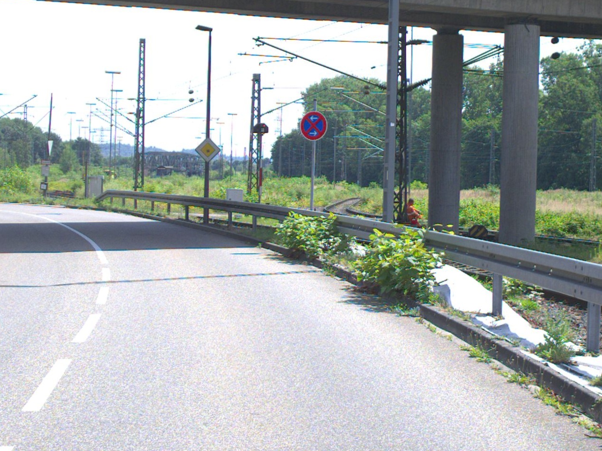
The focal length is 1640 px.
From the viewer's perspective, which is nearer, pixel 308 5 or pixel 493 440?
pixel 493 440

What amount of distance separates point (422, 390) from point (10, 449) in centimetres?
350

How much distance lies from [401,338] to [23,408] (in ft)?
17.3

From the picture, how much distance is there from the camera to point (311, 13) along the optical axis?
165ft

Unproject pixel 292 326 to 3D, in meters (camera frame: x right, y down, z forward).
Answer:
(-0.09, 1.01, 16.50)

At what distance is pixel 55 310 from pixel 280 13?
3300cm

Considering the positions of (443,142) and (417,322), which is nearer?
(417,322)

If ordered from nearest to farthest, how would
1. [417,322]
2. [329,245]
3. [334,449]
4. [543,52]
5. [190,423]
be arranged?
[334,449], [190,423], [417,322], [329,245], [543,52]

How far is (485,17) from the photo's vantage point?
170ft

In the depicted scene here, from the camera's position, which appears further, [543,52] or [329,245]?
[543,52]

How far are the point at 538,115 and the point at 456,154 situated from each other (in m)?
7.17

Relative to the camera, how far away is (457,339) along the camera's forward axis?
15196 mm

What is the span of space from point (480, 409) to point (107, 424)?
245 centimetres

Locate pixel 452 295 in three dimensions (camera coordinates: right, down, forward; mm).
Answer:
(1676, 768, 18105)

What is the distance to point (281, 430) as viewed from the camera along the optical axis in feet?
32.3

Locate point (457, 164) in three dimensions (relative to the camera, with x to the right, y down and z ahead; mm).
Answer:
(5011, -1945, 52400)

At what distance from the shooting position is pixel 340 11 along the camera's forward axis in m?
49.6

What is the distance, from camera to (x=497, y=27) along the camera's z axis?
54.1 m

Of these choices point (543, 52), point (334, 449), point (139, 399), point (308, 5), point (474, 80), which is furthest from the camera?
point (474, 80)

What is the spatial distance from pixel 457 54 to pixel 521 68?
6.76 m

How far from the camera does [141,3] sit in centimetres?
4833

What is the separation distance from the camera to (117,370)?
41.8 ft

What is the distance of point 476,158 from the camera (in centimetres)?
5270
